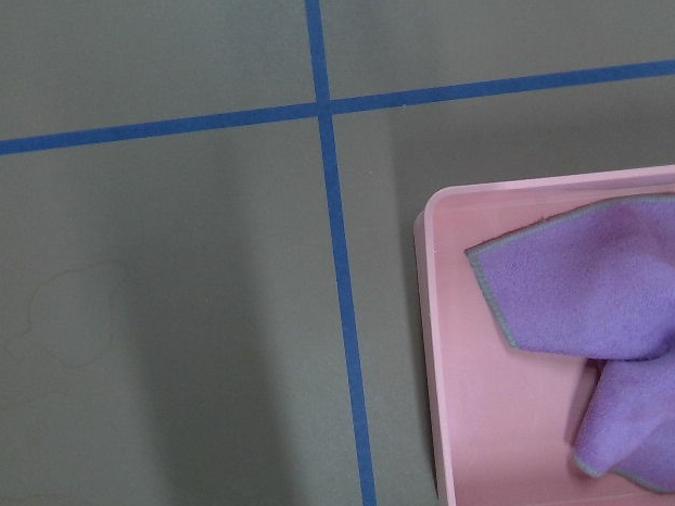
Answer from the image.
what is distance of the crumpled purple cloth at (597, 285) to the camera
Roughly 335mm from the viewpoint.
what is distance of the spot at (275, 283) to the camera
Roughly 362mm from the viewpoint.
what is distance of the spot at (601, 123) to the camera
Roughly 357mm from the viewpoint.
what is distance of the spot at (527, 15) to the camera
Roughly 352mm from the viewpoint.
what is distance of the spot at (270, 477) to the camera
Roughly 369mm from the viewpoint.
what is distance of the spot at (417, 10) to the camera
Roughly 352mm from the viewpoint.
